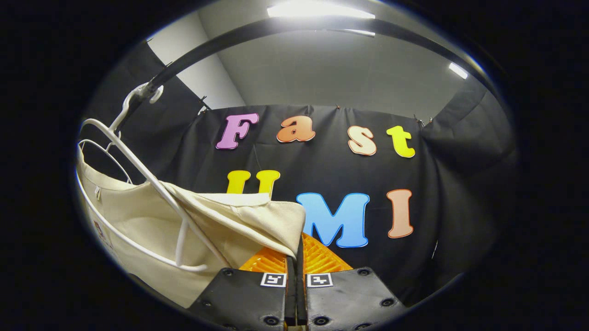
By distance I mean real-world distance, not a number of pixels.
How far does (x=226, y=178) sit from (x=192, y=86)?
1.414 m

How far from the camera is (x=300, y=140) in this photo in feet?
3.034

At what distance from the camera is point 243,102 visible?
2625 millimetres

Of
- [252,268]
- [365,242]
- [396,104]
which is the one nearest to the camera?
[252,268]

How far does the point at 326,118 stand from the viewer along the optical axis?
995 millimetres

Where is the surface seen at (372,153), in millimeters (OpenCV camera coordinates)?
(468, -106, 795)

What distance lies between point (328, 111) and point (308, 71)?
1.470 m

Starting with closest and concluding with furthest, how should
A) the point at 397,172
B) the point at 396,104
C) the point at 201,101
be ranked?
the point at 397,172, the point at 201,101, the point at 396,104

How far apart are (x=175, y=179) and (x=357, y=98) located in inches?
113.03

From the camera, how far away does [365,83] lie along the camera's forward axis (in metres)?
1.799

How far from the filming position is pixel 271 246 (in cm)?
10.0

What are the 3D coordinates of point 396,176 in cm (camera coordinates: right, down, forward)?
(59.7, 4.8, 71.0)

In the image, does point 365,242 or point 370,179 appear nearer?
point 365,242

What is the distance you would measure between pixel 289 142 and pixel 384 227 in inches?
31.86

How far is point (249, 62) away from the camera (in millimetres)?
1642

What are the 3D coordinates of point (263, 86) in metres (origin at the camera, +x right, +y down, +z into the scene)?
(-0.582, -1.716, 2.245)

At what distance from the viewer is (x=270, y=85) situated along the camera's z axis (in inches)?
86.66

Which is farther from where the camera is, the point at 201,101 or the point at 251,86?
the point at 251,86

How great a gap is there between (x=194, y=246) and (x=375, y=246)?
77.7 cm

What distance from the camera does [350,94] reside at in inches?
83.81

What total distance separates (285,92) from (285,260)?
2.847 m

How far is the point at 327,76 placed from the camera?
1836 millimetres

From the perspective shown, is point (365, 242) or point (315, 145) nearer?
point (365, 242)
